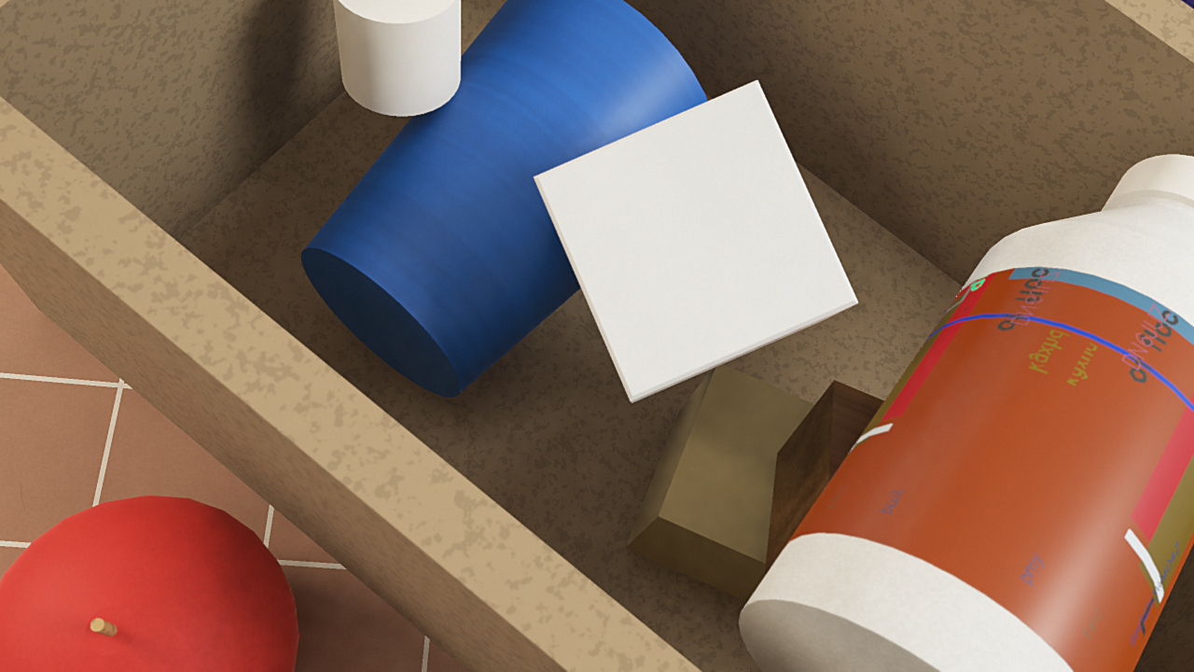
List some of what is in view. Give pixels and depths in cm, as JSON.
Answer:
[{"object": "cap", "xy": [399, 53], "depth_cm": 24.9}]

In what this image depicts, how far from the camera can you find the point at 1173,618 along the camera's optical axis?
27.9 centimetres

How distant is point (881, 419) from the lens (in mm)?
212

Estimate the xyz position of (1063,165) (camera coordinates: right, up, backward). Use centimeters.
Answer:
(12.2, 4.4, -28.4)

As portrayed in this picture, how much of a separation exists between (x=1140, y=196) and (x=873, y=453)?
0.099 meters

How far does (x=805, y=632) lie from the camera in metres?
0.190

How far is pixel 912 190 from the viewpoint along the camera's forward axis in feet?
1.079

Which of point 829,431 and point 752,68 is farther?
point 752,68

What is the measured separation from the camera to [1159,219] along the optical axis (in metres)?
0.227

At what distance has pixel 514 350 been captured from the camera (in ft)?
1.035

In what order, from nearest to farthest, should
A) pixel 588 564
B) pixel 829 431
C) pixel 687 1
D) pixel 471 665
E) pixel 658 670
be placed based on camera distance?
pixel 658 670 → pixel 829 431 → pixel 471 665 → pixel 588 564 → pixel 687 1

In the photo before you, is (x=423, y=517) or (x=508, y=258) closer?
(x=423, y=517)

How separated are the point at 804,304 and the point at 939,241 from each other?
0.144m

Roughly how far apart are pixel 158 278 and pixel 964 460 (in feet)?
0.464

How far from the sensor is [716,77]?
348 millimetres

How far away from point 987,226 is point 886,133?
0.132ft

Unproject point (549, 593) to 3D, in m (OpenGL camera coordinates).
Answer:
(-0.008, -0.042, -0.177)

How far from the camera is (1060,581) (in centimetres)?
17.6
